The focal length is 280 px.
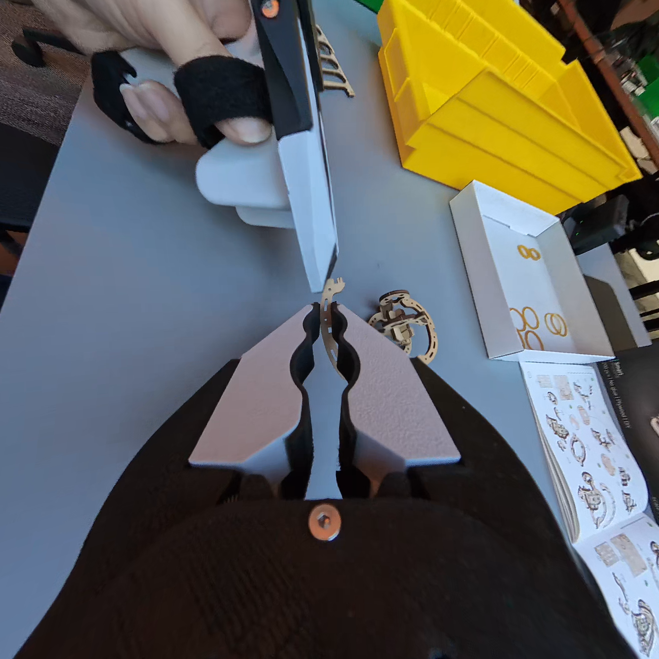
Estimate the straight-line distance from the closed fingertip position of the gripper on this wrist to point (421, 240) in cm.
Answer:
17.1

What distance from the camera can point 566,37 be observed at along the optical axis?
1.610 meters

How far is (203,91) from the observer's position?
0.106m

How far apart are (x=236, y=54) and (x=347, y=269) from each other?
0.135 metres

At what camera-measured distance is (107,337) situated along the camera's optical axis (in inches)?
5.43

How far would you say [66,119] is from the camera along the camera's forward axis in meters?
0.872

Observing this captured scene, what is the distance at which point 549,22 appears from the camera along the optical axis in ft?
5.756

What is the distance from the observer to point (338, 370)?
112mm

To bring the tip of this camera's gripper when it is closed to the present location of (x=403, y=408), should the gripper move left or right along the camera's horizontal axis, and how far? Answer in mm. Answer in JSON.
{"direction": "right", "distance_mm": 22}

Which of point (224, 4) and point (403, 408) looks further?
point (224, 4)

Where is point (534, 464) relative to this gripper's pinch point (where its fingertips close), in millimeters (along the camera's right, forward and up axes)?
(182, 91, -132)

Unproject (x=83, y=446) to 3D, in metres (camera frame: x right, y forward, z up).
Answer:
(-0.108, 0.121, -0.051)

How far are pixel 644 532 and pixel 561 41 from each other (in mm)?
2561

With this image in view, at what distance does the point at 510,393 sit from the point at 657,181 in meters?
1.858

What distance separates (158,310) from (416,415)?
0.144 m

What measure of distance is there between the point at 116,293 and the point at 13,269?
78.0 cm

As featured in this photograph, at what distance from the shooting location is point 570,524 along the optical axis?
233 mm

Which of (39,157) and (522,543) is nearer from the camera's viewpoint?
(522,543)

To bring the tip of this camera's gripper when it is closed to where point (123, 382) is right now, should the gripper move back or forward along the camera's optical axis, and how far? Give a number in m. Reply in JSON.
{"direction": "back", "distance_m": 0.018}

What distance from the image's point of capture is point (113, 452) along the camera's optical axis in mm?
125

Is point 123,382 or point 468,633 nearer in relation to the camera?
point 468,633

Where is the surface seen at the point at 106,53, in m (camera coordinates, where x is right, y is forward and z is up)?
(-0.107, 0.132, 0.132)

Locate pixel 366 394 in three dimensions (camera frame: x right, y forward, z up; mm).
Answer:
(11, 82, -19)

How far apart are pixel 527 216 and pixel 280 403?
1.349ft

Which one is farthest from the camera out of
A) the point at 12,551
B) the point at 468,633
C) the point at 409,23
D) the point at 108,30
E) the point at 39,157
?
the point at 409,23

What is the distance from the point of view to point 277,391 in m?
0.083

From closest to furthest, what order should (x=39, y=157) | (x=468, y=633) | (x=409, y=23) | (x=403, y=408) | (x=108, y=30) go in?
1. (x=468, y=633)
2. (x=403, y=408)
3. (x=108, y=30)
4. (x=39, y=157)
5. (x=409, y=23)
